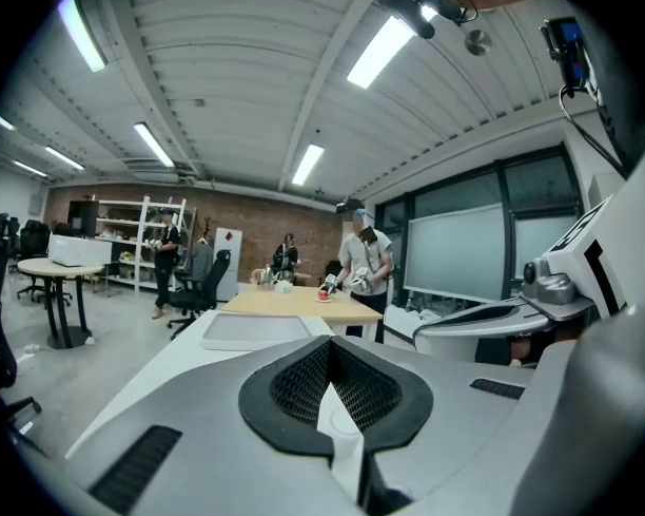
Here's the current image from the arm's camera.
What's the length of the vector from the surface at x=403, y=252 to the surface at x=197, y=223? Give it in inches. 175.9 inches.
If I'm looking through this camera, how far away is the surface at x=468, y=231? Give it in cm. 172.4 centimeters.
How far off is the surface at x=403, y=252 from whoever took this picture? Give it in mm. 2721 millimeters.
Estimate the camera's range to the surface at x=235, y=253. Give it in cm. 297.5 centimeters.
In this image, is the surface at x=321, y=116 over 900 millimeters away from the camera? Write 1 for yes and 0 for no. 1
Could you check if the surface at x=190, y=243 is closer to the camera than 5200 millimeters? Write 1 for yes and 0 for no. 1
